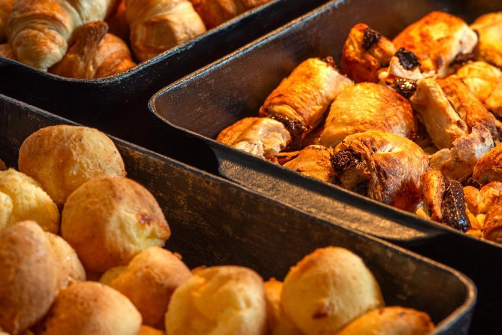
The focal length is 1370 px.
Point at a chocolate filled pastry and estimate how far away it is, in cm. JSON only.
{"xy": [382, 167], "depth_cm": 74.3}
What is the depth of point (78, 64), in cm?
88.0
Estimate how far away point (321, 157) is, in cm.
77.5
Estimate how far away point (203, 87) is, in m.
0.822
